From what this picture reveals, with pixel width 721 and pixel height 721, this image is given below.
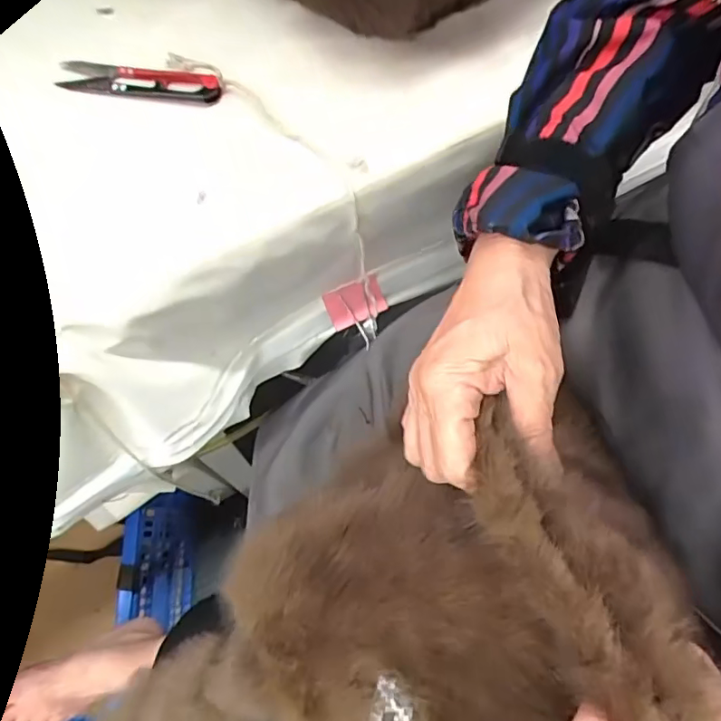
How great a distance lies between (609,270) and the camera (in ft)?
1.038

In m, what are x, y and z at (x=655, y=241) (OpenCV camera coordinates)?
(0.157, -0.063, 0.286)

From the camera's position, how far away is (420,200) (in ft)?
1.251

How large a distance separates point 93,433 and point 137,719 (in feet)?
0.564

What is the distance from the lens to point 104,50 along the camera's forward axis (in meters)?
0.461

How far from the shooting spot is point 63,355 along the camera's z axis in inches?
11.90

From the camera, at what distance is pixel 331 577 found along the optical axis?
25.3cm

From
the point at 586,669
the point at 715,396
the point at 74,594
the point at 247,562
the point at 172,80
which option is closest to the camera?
the point at 586,669

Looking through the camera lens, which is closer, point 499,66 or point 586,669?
point 586,669

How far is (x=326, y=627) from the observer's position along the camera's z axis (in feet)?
0.789

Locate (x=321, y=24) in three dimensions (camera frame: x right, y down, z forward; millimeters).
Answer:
(-27, -230, 367)

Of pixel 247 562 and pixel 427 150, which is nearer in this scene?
pixel 247 562

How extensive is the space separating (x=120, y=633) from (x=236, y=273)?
531 mm

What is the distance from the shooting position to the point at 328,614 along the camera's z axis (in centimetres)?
24.3

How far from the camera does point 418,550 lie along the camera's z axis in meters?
0.244

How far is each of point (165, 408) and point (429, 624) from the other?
223mm

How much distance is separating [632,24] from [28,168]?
0.417 m

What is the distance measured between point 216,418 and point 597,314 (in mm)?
275

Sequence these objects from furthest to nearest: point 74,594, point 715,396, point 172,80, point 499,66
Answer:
1. point 74,594
2. point 499,66
3. point 172,80
4. point 715,396

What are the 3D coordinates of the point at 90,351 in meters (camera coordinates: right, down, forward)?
(-0.156, -0.005, 0.310)

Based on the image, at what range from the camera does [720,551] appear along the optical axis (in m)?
0.244

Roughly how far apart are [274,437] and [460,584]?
28.8 cm

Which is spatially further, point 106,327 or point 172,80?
point 172,80
